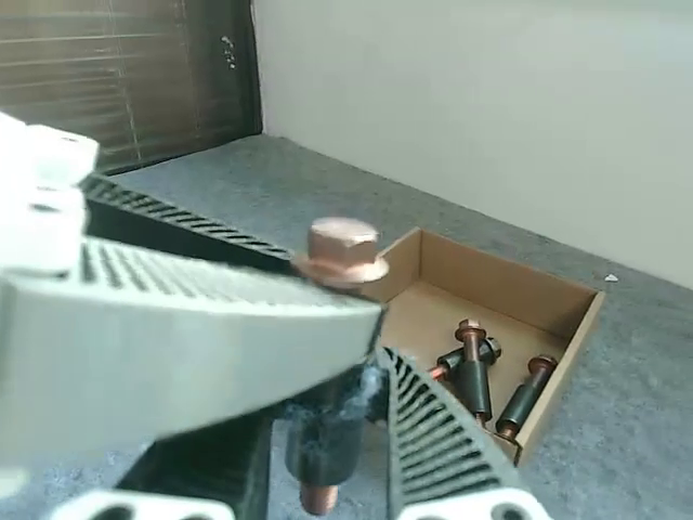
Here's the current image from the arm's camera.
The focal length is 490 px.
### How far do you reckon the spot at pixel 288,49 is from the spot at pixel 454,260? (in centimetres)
42.5 centimeters

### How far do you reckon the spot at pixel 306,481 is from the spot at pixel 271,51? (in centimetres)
67.2 centimeters

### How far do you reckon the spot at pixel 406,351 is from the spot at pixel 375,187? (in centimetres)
28.8 centimeters

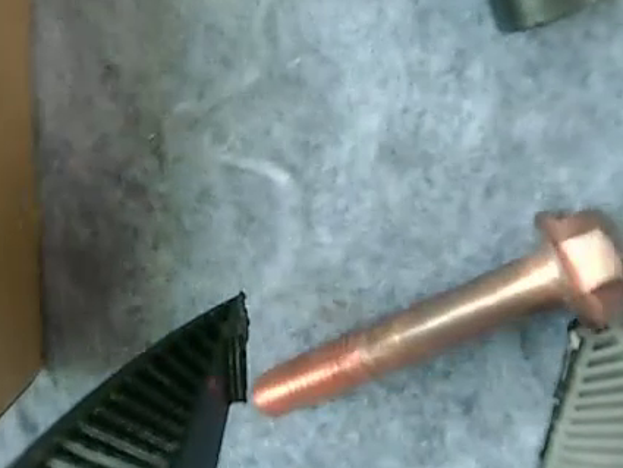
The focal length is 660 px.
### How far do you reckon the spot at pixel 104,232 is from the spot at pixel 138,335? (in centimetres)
2.4 centimeters

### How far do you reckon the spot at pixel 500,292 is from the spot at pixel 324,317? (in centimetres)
3.4 centimeters

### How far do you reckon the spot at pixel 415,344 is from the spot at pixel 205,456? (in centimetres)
4.6 centimeters

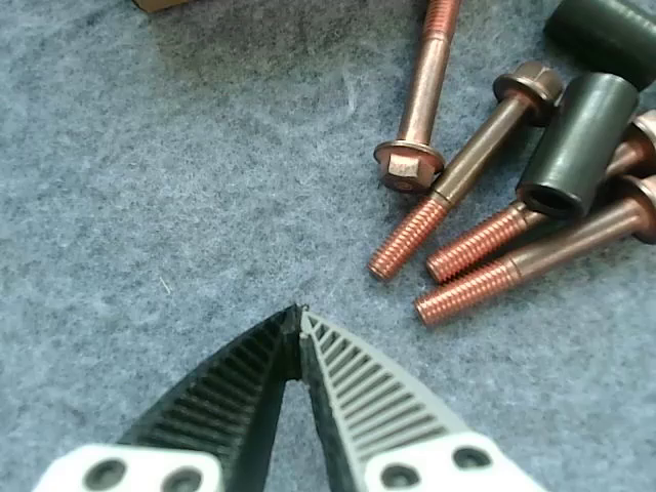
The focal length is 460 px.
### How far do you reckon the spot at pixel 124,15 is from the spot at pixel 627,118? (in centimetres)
20.4 centimeters

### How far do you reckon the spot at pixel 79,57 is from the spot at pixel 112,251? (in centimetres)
8.8 centimeters

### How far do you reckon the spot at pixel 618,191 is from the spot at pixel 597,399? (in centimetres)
7.5 centimeters

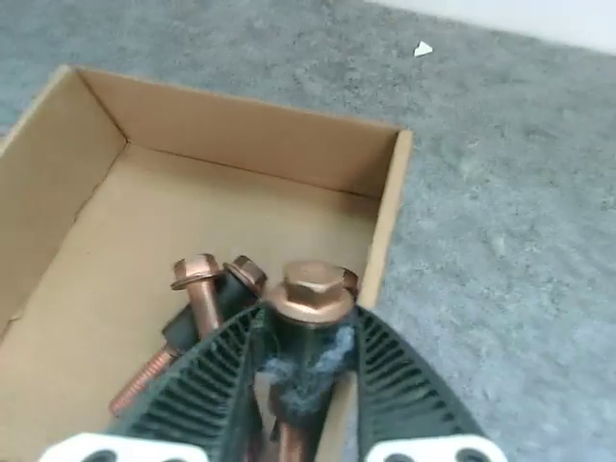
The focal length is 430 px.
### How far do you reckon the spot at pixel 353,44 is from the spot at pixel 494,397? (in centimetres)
19.9 centimeters

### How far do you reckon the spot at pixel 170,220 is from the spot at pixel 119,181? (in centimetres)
3.7 centimeters

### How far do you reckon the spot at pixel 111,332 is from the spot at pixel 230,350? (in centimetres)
10.1 centimeters

